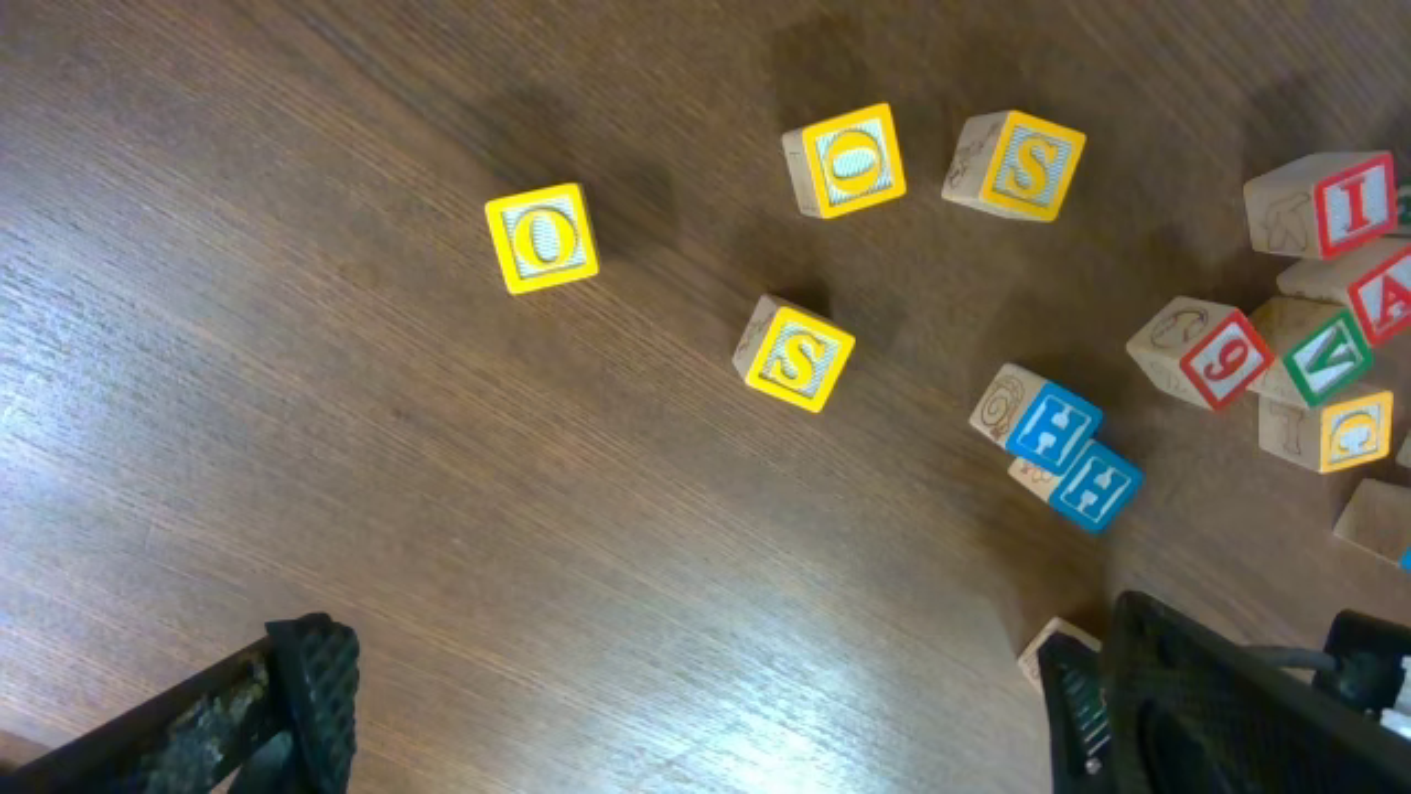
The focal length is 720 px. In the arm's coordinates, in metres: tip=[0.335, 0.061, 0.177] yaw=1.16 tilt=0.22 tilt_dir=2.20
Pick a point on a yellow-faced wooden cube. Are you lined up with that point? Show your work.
Yellow-faced wooden cube: pixel (796, 349)
Where the gripper would land: (649, 356)
Gap right in the image ≈ 0.051 m
Gap up in the image ≈ 0.008 m
Image right, in the arm's axes = (cos(yaw), sin(yaw)) = (cos(1.16), sin(1.16)) = (0.399, 0.917)
Image up, in the arm's axes = (-sin(yaw), cos(yaw)) = (-0.917, 0.399)
Move = gap right × image right + gap up × image up = 0.051 × (0.399, 0.917) + 0.008 × (-0.917, 0.399) = (0.013, 0.050) m
New position = tip + move = (0.335, 0.061) + (0.013, 0.050) = (0.348, 0.111) m
Distance to move = √(0.013² + 0.050²) = 0.052 m
Lined up (within 0.02 m)? 0.052 ≥ 0.02, so no
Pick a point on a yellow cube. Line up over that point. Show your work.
Yellow cube: pixel (541, 230)
Where the gripper would land: (649, 356)
Gap right in the image ≈ -0.034 m
Gap up in the image ≈ 0.048 m
Image right, in the arm's axes = (cos(yaw), sin(yaw)) = (cos(1.16), sin(1.16)) = (0.399, 0.917)
Image up, in the arm's axes = (-sin(yaw), cos(yaw)) = (-0.917, 0.399)
Move = gap right × image right + gap up × image up = -0.034 × (0.399, 0.917) + 0.048 × (-0.917, 0.399) = (-0.058, -0.012) m
New position = tip + move = (0.335, 0.061) + (-0.058, -0.012) = (0.277, 0.049) m
Distance to move = √((-0.058)² + (-0.012)²) = 0.059 m
Lined up before moving (within 0.02 m)? 0.059 ≥ 0.02, so no
